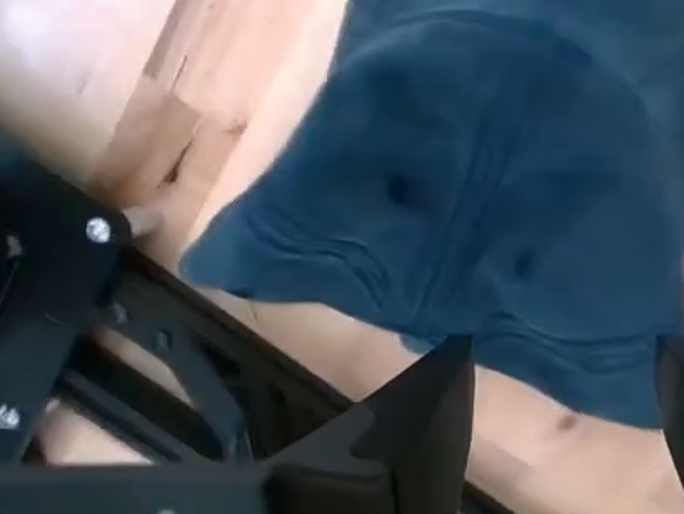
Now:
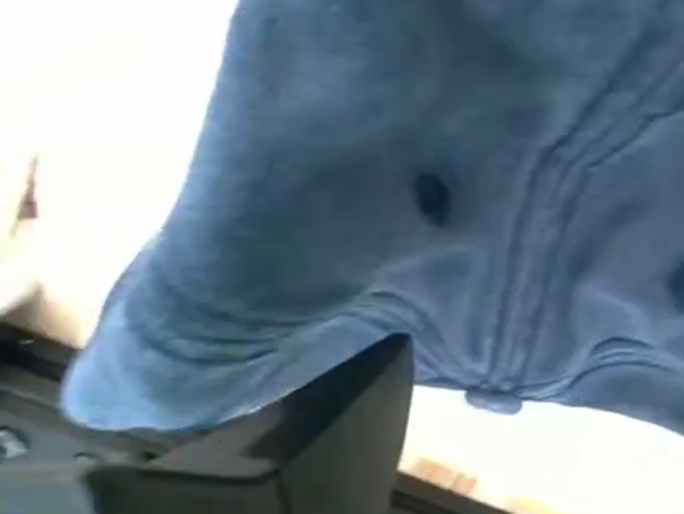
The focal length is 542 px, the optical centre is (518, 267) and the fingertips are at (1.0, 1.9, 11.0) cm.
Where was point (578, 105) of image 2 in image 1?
[469, 153]
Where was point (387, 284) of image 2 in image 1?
[365, 240]
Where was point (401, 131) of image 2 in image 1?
[386, 150]
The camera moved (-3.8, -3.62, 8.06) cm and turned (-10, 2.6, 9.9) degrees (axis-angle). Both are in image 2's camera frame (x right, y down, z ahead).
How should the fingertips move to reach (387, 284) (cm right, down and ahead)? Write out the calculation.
Match in image 1: (365, 240)
Lens distortion: small
Without the rotation = (365, 240) rotated by (10, -2.6, -9.9) degrees = (324, 173)
Parallax in y = 173 - 284 = -111 px
Pixels from centre = 173 - 267 = -94 px
Depth = (focal length * move down - pixels from centre * move ahead) / parallax = (542 * (-3.62) - (-94) * 8.06) / (-111) = (-1962.04 - (-757.64)) / (-111) = -1204.4 / (-111) = 10.9 cm
Right of the camera = (x - centre x) * depth / focal length = (387 - 518) * 10.9 / 542 = -2.6 cm
Down from the camera = (y - centre y) * depth / focal length = (284 - 267) * 10.9 / 542 = 0.3 cm
From the fingertips = (right, down, depth) - fingertips = (-2.6, 0.3, 10.9) - (1.0, 1.9, 11.0) = (-3.6, -1.6, -0.1) cm
Would the fingertips close on that exact spot? maybe
